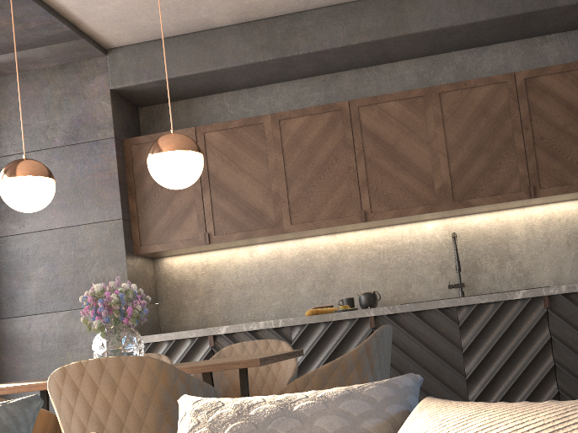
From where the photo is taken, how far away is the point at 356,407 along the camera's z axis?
4.49ft

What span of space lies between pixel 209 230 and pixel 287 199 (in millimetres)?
611

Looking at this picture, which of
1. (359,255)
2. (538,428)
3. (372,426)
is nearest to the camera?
(538,428)

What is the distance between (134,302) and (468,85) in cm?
297

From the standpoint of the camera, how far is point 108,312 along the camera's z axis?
309 cm

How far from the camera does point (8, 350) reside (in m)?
5.44

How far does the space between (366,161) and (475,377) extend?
1.64 meters

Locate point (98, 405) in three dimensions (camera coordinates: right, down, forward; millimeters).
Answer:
(-591, 586, 2289)

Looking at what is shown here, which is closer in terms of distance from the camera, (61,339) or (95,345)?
(95,345)

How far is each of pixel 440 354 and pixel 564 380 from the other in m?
0.77

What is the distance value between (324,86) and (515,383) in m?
2.58

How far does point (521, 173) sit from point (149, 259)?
2804 millimetres

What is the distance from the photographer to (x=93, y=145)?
18.0ft

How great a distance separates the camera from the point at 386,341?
2814mm

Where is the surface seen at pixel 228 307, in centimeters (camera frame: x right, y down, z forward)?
(-46, 69, 562)

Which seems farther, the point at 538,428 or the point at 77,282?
the point at 77,282

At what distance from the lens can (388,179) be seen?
513cm

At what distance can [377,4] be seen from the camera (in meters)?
5.16

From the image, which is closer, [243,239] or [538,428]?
[538,428]

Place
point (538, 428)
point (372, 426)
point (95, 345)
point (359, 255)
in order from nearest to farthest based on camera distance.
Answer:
point (538, 428)
point (372, 426)
point (95, 345)
point (359, 255)

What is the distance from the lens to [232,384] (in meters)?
3.78

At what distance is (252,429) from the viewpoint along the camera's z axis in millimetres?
1359

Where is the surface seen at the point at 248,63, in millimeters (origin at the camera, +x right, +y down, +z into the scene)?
(-283, -1063, 5317)
